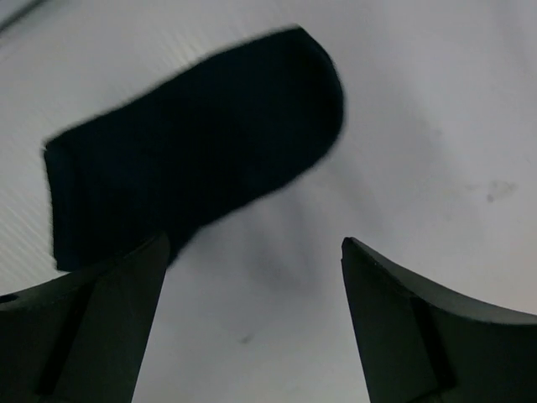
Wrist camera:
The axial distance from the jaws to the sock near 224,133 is 6 centimetres.
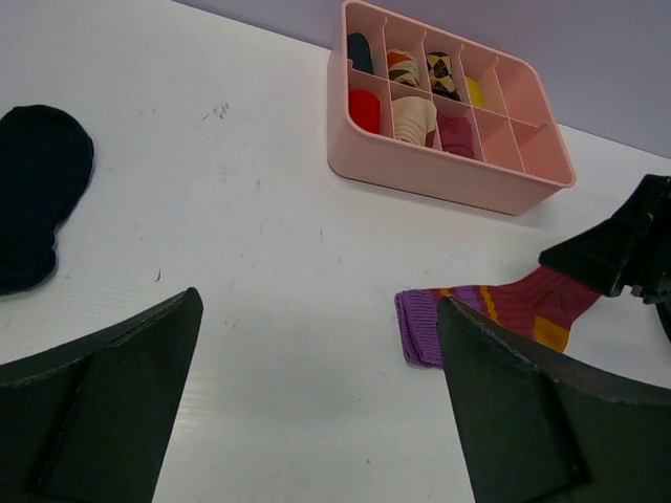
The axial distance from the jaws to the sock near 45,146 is 22 centimetres.
